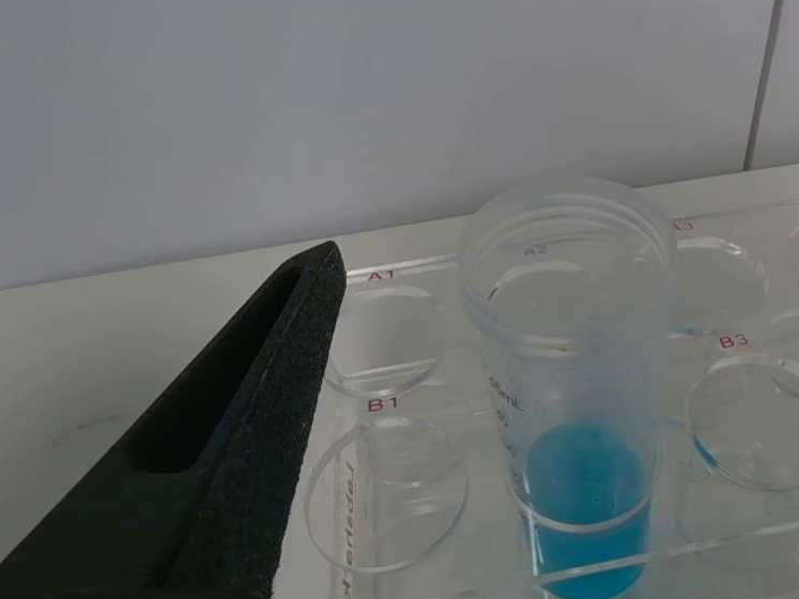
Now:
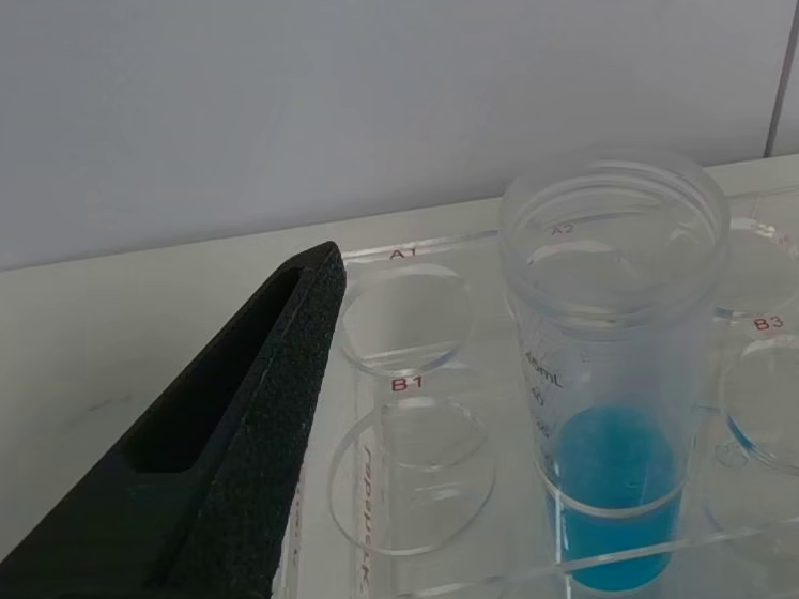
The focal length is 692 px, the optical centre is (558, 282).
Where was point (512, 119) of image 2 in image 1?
[491, 136]
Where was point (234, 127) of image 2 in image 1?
[216, 149]
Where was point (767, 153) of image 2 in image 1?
[746, 166]
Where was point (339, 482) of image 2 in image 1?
[320, 499]
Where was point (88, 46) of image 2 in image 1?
[70, 73]
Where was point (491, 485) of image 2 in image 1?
[468, 500]
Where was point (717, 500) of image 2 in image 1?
[690, 512]
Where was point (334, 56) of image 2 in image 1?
[312, 78]
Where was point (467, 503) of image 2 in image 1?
[445, 518]
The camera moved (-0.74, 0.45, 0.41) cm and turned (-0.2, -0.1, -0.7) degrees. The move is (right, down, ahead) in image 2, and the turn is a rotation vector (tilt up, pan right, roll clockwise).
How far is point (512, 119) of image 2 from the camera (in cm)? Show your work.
Same point in image 1: (491, 136)
Lens distortion: small
Corrected for the turn = (491, 136) rotated by (0.2, 0.1, 0.7) degrees = (494, 133)
Parallax in x = 494 − 512 = -18 px
Pixels from centre = 494 − 558 = -64 px
Depth = (focal length × move right − pixels from centre × move ahead) / parallax = (692 × (-0.74) − (-64) × 0.41) / (-18) = (-512.08 − (-26.24)) / (-18) = -485.84 / (-18) = 27.0 cm
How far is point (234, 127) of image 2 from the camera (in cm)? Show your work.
Same point in image 1: (216, 149)
Lens distortion: small
Corrected for the turn = (216, 149) rotated by (0.2, 0.1, 0.7) degrees = (219, 142)
Parallax in x = 219 − 234 = -15 px
Pixels from centre = 219 − 558 = -339 px
Depth = (focal length × move right − pixels from centre × move ahead) / parallax = (692 × (-0.74) − (-339) × 0.41) / (-15) = (-512.08 − (-138.99)) / (-15) = -373.09 / (-15) = 24.9 cm
